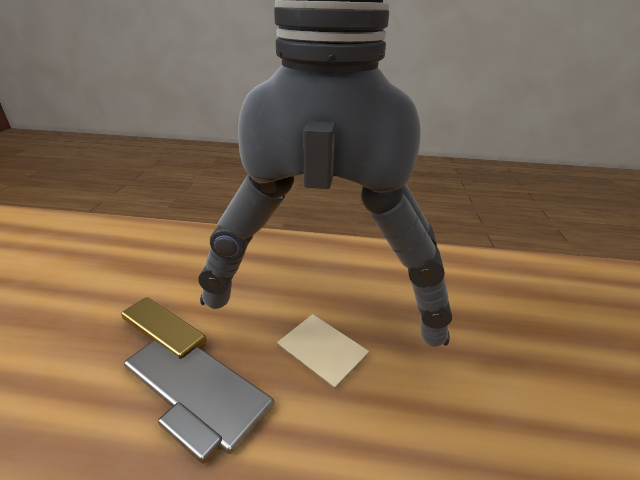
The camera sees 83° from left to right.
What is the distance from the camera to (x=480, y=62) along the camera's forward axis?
9.911ft

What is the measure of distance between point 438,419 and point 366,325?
4.20 inches

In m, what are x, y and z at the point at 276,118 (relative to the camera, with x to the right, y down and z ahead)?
(-0.024, -0.067, 0.201)

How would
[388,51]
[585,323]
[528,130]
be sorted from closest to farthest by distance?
1. [585,323]
2. [388,51]
3. [528,130]

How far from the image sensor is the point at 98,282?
405 mm

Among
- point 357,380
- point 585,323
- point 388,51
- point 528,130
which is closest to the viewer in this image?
point 357,380

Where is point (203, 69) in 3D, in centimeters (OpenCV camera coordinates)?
(-106.3, -155.6, 332.5)

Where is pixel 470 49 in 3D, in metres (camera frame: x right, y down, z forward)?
(1.231, -1.558, 2.980)

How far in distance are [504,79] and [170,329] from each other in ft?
11.540

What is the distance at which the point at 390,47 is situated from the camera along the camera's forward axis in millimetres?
3044

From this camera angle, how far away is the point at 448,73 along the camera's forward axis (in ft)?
10.151

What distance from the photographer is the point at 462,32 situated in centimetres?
292.4

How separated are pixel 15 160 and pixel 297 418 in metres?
3.960

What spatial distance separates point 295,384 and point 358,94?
0.756 feet

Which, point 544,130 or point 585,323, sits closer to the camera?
point 585,323

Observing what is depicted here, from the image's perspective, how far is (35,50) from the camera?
134.69 inches

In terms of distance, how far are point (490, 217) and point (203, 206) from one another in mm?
1981

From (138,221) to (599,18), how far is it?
366.9 centimetres

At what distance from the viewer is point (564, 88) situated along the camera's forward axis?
3.047 meters

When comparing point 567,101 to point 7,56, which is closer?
point 567,101

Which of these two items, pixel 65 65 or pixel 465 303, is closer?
pixel 465 303

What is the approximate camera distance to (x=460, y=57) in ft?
9.906

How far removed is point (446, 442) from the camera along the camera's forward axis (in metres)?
0.266
